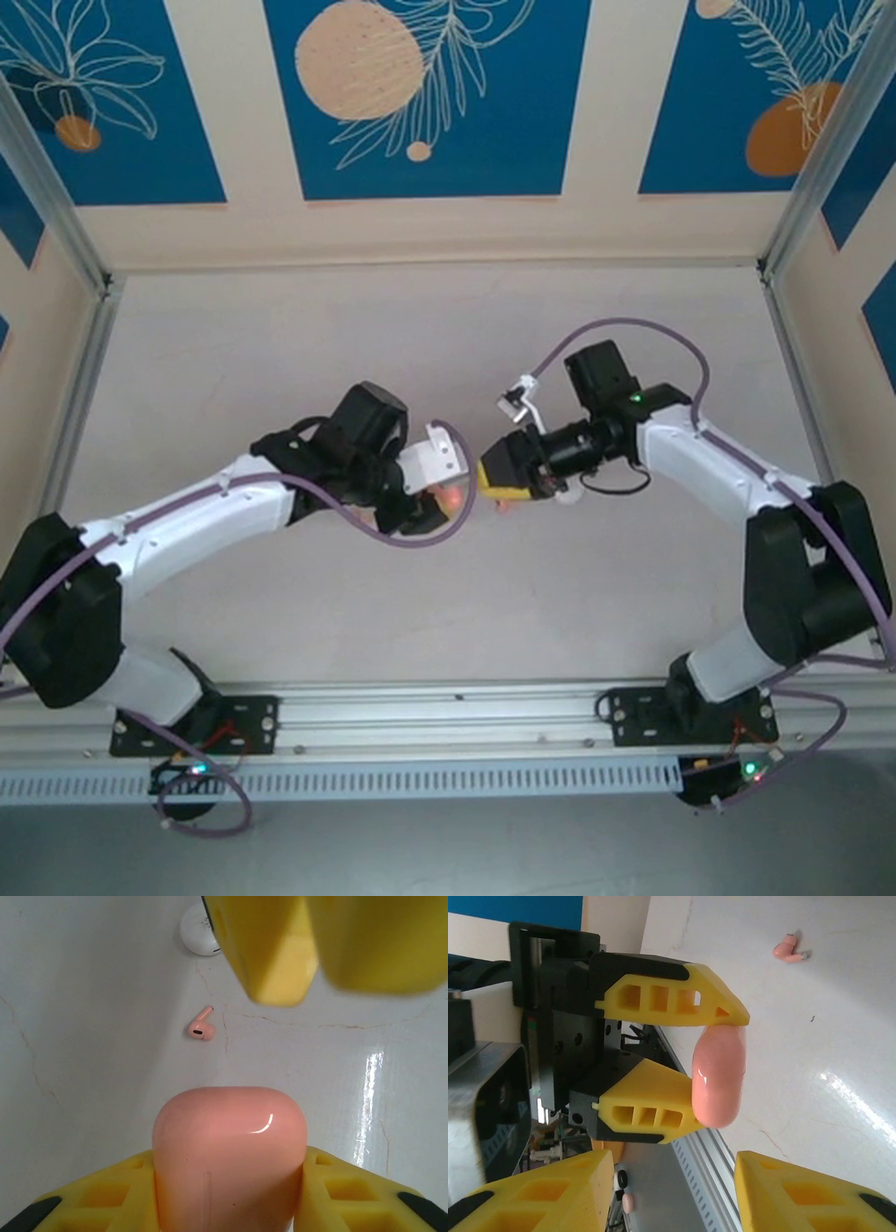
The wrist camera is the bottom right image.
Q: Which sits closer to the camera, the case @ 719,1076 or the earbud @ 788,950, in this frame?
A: The case.
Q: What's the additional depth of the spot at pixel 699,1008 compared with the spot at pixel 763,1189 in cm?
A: About 4.8 cm.
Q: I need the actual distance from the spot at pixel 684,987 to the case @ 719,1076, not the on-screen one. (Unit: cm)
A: About 3.8 cm.
